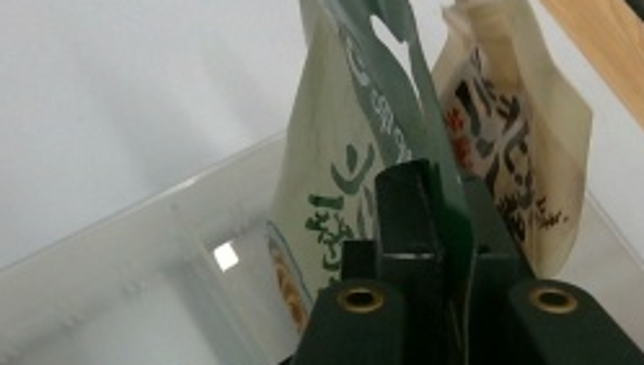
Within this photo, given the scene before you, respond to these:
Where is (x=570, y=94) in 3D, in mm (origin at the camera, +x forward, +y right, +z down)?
(115, 53, -19)

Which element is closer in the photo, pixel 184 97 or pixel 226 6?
pixel 184 97

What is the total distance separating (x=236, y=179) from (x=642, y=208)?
22.5 centimetres

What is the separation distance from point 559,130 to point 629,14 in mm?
334

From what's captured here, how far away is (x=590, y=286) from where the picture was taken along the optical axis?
200 mm

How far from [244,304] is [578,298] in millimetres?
194

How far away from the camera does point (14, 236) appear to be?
9.61 inches

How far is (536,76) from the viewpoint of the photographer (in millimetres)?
121

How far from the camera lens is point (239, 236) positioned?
0.849 ft

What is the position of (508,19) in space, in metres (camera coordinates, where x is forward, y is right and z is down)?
(0.131, 0.045, -0.039)

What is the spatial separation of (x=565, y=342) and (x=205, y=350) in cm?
19.9

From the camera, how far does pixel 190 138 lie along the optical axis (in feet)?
0.895

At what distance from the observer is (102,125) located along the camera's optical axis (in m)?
0.268

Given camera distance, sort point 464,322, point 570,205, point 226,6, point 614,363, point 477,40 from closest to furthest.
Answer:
point 614,363, point 464,322, point 570,205, point 477,40, point 226,6

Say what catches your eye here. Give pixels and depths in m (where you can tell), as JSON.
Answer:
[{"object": "green pouch", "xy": [347, 122]}, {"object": "spouted pouch", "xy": [503, 138], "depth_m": 0.162}]

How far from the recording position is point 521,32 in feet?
0.414

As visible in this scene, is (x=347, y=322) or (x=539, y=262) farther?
(x=539, y=262)

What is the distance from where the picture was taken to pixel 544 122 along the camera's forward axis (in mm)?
121
